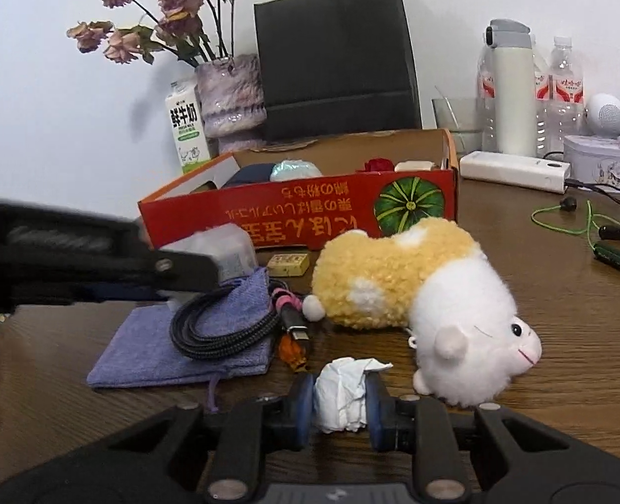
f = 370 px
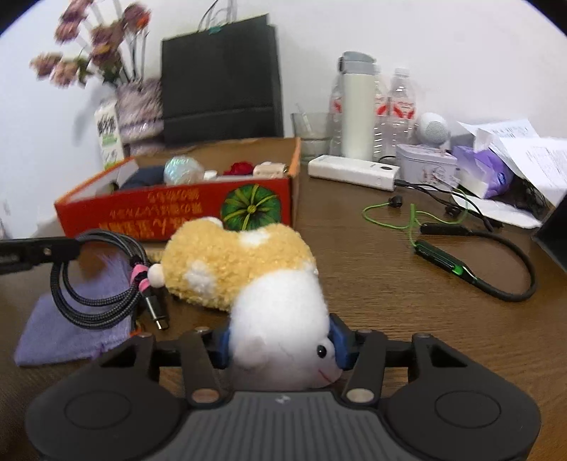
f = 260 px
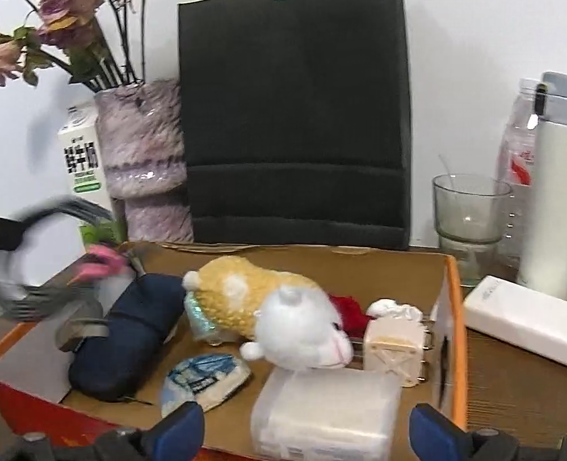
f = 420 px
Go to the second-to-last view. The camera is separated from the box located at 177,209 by 246 millimeters.
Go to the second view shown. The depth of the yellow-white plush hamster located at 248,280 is 134 millimeters.
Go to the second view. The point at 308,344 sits 104 millimeters from the camera.
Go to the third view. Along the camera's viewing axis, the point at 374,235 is 436 millimeters out.
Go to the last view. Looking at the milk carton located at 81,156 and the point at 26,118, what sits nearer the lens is the milk carton located at 81,156.
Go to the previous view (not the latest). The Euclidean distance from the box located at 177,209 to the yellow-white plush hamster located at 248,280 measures 155 millimeters.
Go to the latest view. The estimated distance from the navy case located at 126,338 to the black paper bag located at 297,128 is 263 millimeters.
